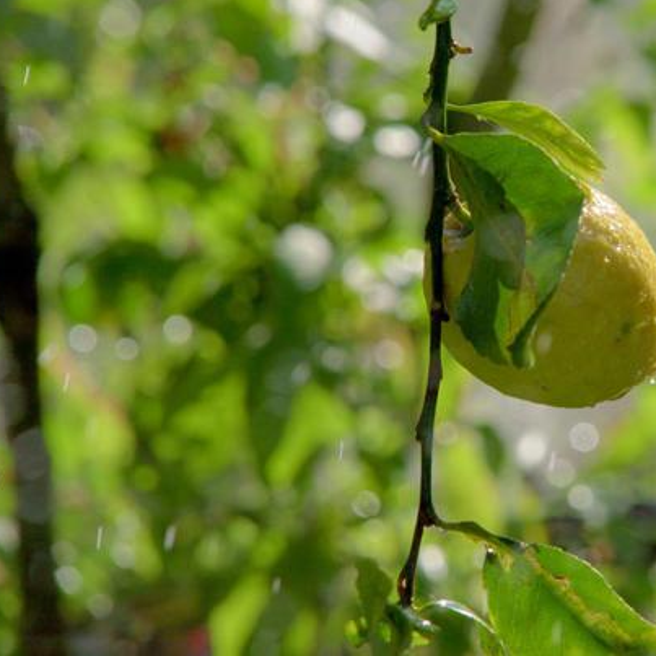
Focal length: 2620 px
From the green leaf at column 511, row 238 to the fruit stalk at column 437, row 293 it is 5.0 cm.
